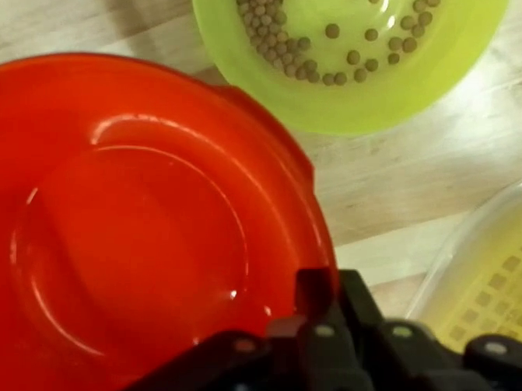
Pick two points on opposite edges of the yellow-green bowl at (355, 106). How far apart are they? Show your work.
Actual span ≈ 10.8 cm
Edge pixels: (208, 52), (483, 52)
Span in the image = 483 - 208 = 275 px
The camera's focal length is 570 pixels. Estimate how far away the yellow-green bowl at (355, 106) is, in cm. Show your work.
Distance from the camera = focal length * actual span / span in the image = 570 * 10.8 / 275 = 22.4 cm
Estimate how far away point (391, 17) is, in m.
0.253
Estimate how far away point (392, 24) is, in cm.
25.4
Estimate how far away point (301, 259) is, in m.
0.183
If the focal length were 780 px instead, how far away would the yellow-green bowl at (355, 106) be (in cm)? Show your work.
Distance from the camera = focal length * actual span / span in the image = 780 * 10.8 / 275 = 30.6 cm
